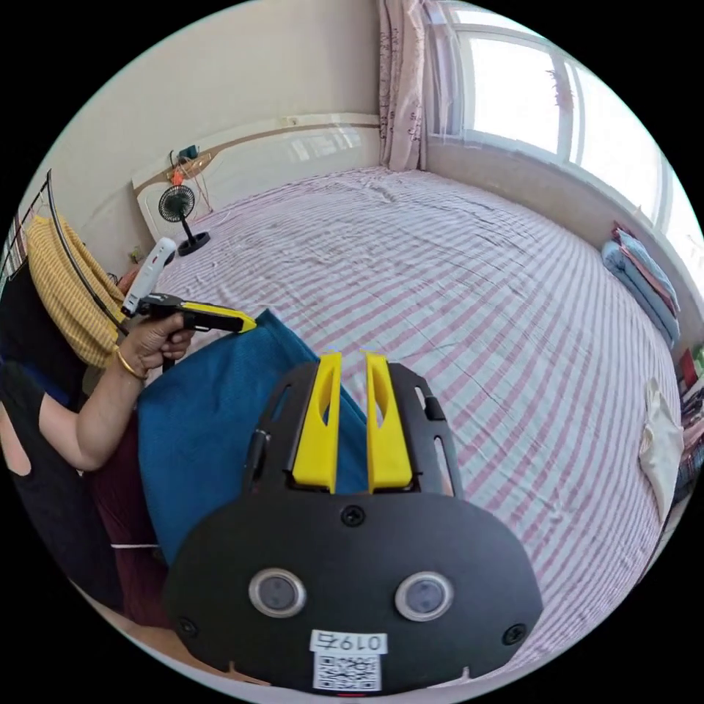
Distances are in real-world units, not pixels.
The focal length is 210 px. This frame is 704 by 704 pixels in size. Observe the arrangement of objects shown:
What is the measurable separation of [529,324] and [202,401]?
668 mm

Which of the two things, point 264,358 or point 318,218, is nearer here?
point 264,358

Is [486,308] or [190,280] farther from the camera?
[190,280]

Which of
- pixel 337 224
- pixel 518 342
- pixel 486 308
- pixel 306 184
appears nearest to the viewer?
pixel 518 342

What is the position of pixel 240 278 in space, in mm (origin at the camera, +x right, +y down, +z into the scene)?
(-354, -245, 551)

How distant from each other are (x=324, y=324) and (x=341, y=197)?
996 millimetres

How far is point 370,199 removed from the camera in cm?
90.2

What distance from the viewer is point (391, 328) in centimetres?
37.3

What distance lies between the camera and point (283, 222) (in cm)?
78.6

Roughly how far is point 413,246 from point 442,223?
26.6 centimetres

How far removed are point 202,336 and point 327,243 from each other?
468mm

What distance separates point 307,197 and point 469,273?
1102mm

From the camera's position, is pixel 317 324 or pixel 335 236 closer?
pixel 317 324

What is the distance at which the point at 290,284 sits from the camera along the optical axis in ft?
1.622

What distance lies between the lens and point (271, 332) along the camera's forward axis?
0.376m

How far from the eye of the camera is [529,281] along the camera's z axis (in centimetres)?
43.4

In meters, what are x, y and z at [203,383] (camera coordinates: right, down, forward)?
(-0.279, 0.046, 0.318)

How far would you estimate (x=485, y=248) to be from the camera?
536mm

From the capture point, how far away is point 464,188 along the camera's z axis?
109.1cm

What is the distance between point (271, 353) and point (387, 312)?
0.764 ft

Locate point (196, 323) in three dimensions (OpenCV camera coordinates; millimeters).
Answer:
(-281, -60, 298)

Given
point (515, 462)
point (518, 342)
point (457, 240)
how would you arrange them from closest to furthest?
1. point (515, 462)
2. point (518, 342)
3. point (457, 240)

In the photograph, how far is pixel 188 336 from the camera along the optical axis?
1.000 ft
